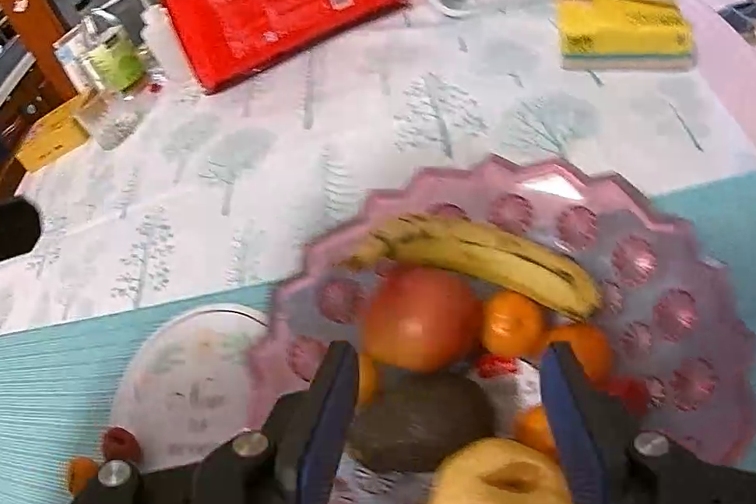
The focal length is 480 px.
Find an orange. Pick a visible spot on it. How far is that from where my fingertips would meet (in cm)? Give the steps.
Where the fingertips would meet: pixel (452, 359), depth ≈ 12.9 cm
Orange: pixel (514, 323), depth ≈ 26.9 cm
Forward = object depth - fingertip depth = 26.9 - 12.9 = 14.0 cm
Right of the fingertips ≈ 3.7 cm
Down from the fingertips ≈ 1.8 cm
Straight-line distance = √(forward² + right² + down²) = √(14.0² + 3.7² + 1.8²) = 14.6 cm
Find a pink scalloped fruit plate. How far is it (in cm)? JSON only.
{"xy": [669, 319], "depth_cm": 24.7}
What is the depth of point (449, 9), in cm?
54.1
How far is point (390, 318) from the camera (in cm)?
25.2
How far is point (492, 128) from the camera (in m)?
0.422
